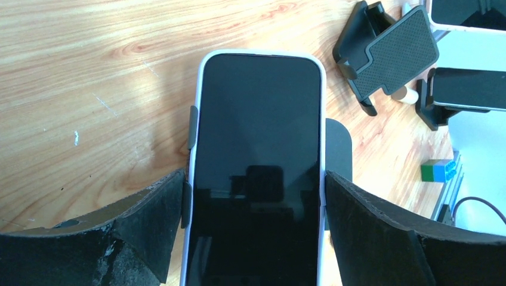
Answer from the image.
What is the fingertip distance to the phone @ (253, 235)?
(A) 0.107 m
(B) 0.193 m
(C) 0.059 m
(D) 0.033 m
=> D
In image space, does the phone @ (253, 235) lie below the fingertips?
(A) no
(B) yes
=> B
